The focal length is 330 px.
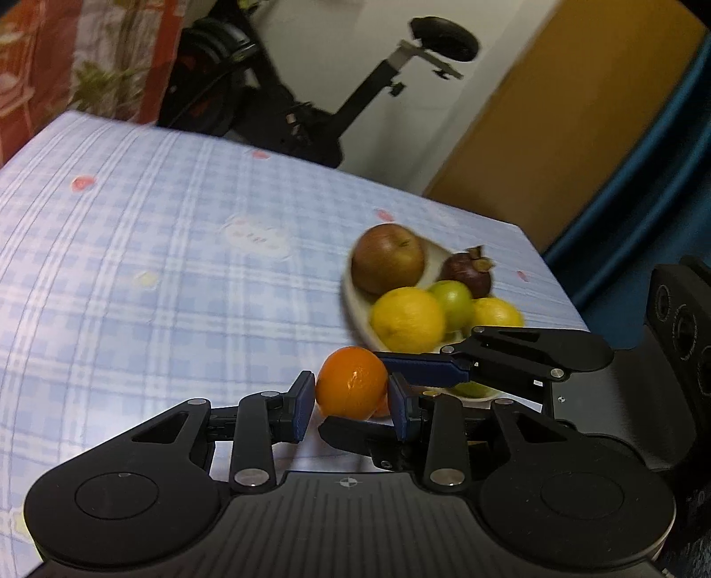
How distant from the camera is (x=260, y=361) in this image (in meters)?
0.21

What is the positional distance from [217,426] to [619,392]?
0.510ft

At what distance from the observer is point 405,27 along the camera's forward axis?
86.5cm

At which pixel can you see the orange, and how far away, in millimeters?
(351, 383), 147 millimeters

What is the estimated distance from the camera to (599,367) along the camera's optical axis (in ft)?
0.40

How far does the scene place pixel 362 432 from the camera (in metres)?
0.12

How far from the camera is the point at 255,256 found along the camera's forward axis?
0.26 m

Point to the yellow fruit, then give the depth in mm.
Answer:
(407, 318), 222 mm

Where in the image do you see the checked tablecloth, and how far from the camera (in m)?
[155,267], 0.210 m

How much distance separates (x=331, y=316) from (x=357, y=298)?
1.02 inches

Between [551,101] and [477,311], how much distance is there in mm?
516

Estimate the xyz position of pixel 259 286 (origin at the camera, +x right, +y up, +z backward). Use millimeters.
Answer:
(-72, 8, -245)

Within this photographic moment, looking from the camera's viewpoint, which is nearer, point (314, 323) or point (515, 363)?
point (515, 363)

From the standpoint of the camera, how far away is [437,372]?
16.5cm

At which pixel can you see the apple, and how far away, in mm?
(387, 258), 252 mm

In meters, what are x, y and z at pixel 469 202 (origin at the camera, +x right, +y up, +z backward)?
(0.252, 0.205, -0.668)

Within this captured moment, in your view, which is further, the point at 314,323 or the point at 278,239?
the point at 278,239

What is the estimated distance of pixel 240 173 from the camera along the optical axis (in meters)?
0.33

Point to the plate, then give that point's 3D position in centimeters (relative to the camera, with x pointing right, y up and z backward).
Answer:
[349, 307], at (-0.3, -0.8, -24.7)

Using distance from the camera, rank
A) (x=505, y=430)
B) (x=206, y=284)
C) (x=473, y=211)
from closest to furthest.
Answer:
(x=505, y=430) < (x=206, y=284) < (x=473, y=211)

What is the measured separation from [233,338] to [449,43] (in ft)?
2.83

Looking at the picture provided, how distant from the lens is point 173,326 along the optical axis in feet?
0.63
